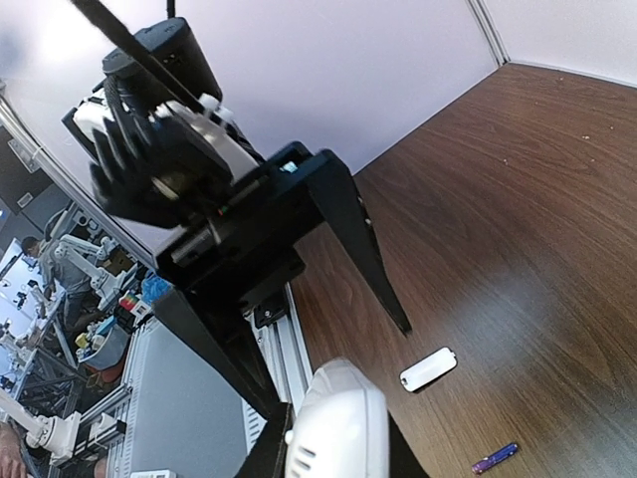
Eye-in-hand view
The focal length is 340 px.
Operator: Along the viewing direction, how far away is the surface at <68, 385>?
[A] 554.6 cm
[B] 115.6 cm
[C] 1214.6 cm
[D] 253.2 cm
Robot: D
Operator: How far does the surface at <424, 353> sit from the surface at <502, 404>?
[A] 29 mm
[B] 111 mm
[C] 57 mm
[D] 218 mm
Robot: B
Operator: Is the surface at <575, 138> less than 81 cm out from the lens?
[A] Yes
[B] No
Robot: A
